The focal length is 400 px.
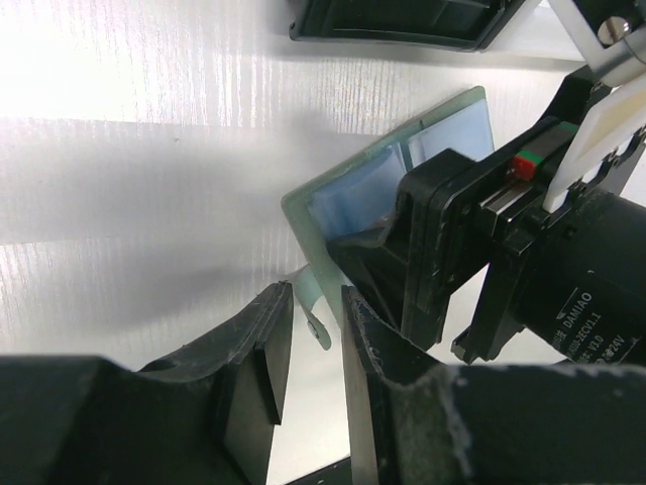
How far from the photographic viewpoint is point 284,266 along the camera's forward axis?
21.8 cm

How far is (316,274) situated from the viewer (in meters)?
0.227

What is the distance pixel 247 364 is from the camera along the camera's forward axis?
3.00 inches

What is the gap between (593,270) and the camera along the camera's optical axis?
0.122m

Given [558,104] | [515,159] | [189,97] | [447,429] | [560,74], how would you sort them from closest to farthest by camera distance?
[447,429]
[515,159]
[558,104]
[189,97]
[560,74]

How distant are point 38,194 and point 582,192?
0.658 ft

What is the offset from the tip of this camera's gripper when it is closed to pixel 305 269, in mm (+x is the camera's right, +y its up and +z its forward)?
(-5, 0, 75)

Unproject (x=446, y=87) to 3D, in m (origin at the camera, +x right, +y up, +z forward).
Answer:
(0.079, 0.097, 0.250)

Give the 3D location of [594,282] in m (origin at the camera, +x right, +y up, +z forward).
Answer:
(0.084, -0.013, 0.121)

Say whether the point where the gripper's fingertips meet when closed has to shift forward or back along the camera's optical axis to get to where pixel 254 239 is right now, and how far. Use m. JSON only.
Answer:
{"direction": "forward", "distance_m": 0.057}

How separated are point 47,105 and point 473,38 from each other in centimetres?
20.2

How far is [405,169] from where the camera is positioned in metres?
0.246

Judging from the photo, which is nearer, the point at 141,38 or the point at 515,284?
the point at 515,284

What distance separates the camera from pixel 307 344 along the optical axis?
0.236 metres

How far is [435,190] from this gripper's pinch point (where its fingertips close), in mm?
61

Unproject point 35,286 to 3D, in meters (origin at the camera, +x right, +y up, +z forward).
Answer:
(-0.120, -0.019, 0.164)

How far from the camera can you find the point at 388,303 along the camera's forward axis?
7.49 inches

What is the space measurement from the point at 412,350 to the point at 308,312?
150 mm

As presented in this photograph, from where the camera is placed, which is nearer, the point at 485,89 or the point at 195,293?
the point at 195,293

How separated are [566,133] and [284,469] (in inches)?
9.53

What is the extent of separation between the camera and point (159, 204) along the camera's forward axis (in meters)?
0.181

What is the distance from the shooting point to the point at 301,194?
0.701 feet

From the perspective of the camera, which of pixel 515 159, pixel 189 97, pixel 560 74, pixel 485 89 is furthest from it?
pixel 560 74

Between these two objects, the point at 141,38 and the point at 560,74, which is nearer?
the point at 141,38

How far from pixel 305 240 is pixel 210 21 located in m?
0.114

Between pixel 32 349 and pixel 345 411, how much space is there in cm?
18.3

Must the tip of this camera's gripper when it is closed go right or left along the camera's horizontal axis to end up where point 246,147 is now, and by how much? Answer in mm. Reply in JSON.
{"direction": "left", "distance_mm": 33}
